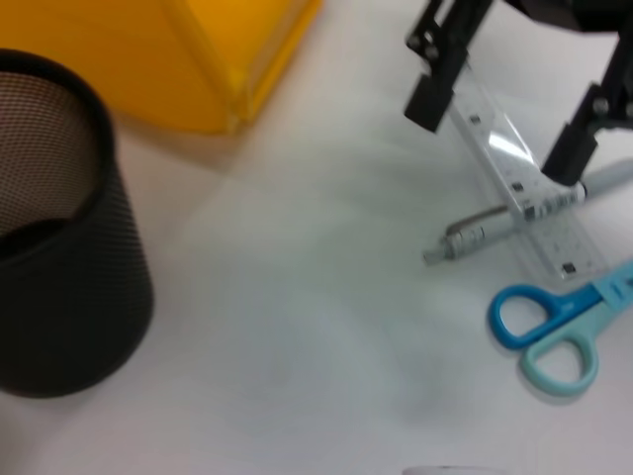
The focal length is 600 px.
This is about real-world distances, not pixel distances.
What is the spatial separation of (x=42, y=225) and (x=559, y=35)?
32.5 centimetres

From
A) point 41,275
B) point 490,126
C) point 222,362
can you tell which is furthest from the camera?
point 490,126

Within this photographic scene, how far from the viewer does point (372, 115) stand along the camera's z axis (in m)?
0.336

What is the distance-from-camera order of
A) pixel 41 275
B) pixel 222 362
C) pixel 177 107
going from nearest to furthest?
pixel 41 275, pixel 222 362, pixel 177 107

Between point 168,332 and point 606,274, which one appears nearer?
point 168,332

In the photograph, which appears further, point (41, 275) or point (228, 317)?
point (228, 317)

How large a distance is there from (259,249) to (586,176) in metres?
0.176

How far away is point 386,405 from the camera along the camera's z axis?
0.255 meters

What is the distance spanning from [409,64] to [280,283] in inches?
6.50

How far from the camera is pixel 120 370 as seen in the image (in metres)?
0.249

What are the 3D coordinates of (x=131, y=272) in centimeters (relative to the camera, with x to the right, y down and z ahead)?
(-6.5, 1.2, 22.0)

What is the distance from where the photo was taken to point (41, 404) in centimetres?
23.9

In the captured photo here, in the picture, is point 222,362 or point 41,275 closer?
point 41,275

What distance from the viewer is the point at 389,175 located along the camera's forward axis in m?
0.316

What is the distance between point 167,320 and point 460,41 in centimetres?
16.4

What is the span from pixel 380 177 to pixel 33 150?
0.543ft

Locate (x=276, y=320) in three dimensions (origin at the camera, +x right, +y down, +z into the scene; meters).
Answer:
(-0.015, 0.036, 0.268)

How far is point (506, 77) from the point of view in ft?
1.187

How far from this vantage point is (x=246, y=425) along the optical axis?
0.244 meters

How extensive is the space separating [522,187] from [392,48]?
11.9cm

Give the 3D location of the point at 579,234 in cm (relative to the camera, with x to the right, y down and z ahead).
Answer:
(13.2, -0.3, 29.7)

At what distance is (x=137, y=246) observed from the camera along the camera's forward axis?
0.225 meters

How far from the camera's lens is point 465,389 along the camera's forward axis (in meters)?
0.262
